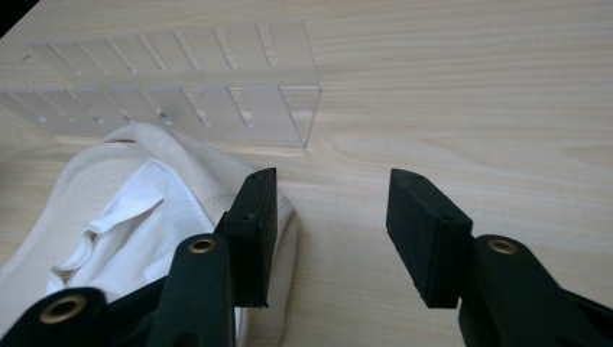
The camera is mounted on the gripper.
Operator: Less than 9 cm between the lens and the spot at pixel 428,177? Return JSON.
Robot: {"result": false}
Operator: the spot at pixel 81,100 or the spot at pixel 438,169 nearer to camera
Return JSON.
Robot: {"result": "spot at pixel 438,169"}
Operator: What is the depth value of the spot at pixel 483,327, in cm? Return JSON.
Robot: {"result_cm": 6.4}
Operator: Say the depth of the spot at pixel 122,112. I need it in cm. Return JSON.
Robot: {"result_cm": 26.1}
